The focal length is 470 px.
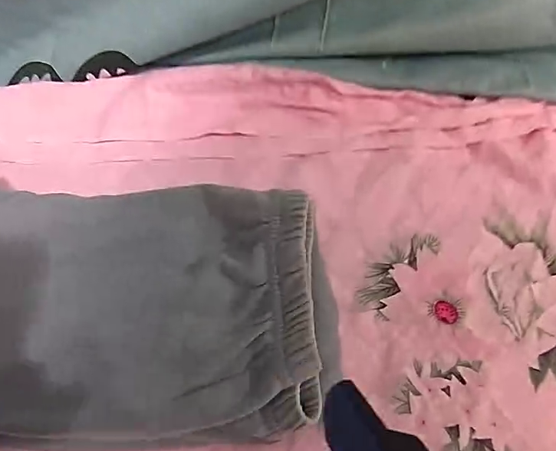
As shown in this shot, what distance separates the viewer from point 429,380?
0.24 m

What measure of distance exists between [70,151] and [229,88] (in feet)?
0.45

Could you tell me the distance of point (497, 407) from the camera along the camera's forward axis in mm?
225

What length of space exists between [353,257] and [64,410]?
0.608 ft

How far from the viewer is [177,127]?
354 millimetres

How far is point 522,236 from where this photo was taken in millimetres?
298

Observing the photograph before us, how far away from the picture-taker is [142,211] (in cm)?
25.7

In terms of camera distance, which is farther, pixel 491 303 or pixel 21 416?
pixel 491 303

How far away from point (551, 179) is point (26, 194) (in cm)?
38.6

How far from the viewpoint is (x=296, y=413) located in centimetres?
19.7

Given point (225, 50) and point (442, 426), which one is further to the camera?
point (225, 50)

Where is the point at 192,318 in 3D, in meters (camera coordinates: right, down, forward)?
(-0.041, 0.045, 0.221)

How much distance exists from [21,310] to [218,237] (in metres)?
0.12

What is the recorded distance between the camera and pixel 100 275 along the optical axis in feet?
0.77

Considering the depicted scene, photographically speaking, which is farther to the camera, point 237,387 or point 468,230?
point 468,230

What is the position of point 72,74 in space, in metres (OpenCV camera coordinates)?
(-0.176, -0.139, 0.378)

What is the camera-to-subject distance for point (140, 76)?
14.68 inches

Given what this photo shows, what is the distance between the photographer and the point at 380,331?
0.833 feet

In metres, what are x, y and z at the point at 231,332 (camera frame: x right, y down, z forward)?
(-0.021, 0.050, 0.215)

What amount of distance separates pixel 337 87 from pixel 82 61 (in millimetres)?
219

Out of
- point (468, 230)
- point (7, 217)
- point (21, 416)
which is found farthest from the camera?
point (468, 230)

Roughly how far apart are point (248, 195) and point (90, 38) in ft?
0.77

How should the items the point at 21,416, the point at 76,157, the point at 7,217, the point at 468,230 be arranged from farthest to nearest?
the point at 76,157, the point at 468,230, the point at 7,217, the point at 21,416
